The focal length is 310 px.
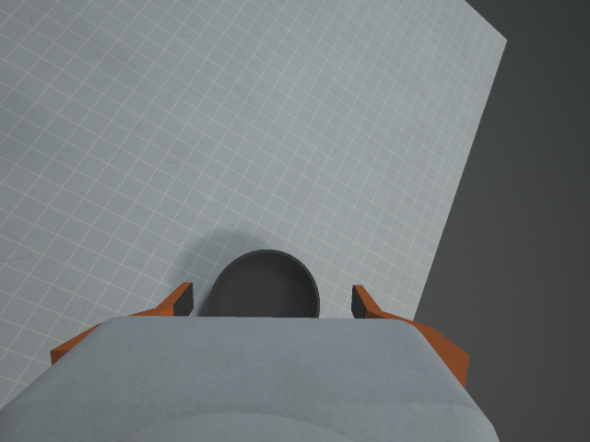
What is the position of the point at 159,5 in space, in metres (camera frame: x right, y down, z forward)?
(-0.126, -0.201, 0.287)

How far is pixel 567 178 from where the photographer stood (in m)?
1.581

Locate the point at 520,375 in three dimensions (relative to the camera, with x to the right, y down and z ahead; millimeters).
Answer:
(955, 654, 1309)

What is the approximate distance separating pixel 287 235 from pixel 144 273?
13.0cm

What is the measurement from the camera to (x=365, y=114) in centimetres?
35.3

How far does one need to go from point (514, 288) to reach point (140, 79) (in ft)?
5.264

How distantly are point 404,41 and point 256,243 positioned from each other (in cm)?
31.5

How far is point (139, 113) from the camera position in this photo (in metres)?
0.270

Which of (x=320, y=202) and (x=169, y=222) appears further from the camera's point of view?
(x=320, y=202)

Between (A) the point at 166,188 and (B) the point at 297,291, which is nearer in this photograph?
(A) the point at 166,188

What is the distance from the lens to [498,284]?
1.327 m

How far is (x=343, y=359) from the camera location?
6.2 centimetres

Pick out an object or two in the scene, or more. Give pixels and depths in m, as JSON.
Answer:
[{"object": "bowl", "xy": [265, 287], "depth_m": 0.286}]

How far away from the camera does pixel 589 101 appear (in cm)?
173.3

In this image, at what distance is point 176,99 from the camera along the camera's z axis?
28.2cm

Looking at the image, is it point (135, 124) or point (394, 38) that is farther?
point (394, 38)

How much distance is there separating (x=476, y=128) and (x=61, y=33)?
18.27 inches

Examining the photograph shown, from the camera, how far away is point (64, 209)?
0.796ft
